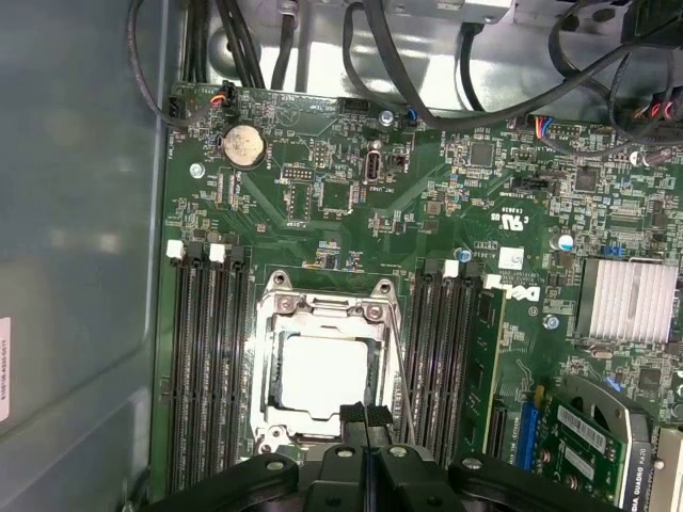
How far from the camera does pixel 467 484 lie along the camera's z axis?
0.345 feet

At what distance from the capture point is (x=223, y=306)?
0.22m

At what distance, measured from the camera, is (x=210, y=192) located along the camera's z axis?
0.22 metres

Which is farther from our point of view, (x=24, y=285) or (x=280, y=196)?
(x=280, y=196)

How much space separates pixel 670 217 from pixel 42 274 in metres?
0.29

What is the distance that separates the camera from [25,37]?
0.12 m

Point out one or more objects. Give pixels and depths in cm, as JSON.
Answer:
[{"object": "cpu", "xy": [323, 369], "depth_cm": 22.1}]

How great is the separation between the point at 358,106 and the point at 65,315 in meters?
0.16

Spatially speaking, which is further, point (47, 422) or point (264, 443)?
point (264, 443)

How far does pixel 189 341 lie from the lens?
0.22 metres

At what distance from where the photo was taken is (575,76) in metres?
0.20

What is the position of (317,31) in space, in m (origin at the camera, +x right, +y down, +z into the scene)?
(-0.013, -0.126, 0.229)

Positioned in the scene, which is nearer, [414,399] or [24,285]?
[24,285]

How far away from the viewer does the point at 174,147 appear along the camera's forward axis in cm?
21.7

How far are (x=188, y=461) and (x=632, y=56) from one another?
33.4 cm

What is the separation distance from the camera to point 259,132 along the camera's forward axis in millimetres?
213

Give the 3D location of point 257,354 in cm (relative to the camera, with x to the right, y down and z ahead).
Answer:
(-4.5, 5.0, 22.6)

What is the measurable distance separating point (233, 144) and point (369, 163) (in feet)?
0.23
